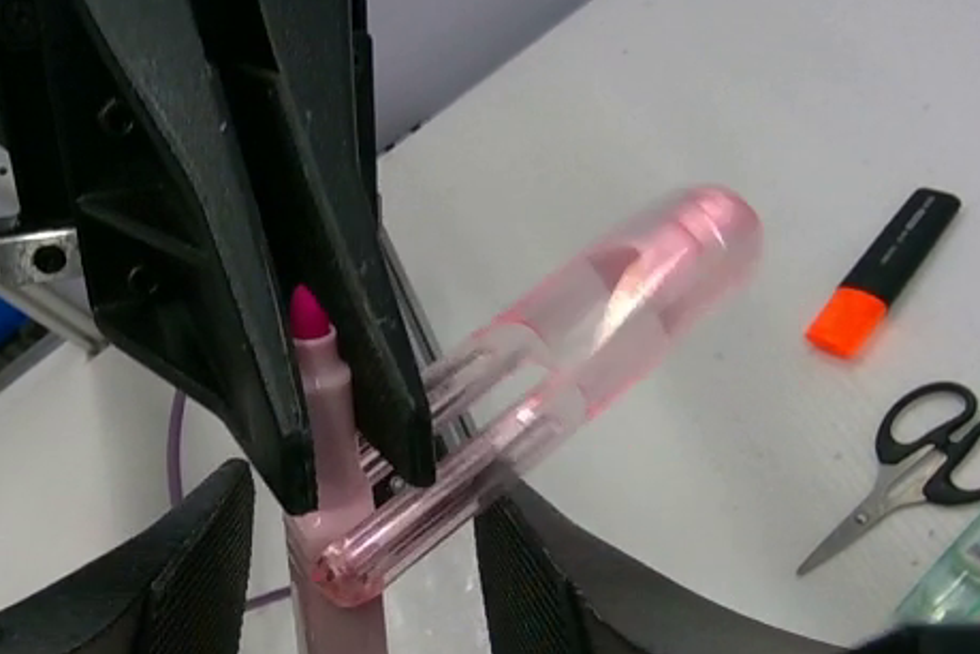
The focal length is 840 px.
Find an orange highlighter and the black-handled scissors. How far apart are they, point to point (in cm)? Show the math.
Orange highlighter: pixel (859, 304), depth ≈ 43.0 cm
Black-handled scissors: pixel (917, 475), depth ≈ 38.9 cm
Difference in the image plane ≈ 8.2 cm
Depth difference = 43.0 − 38.9 = 4.1 cm
Distance = √(difference in the image plane² + depth difference²) = √(8.2² + 4.1²) = 9.2 cm
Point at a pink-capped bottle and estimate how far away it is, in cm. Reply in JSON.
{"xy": [607, 315], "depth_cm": 13.0}
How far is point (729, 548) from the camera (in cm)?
42.1
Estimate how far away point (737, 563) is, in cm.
41.6
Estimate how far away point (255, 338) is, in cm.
10.5
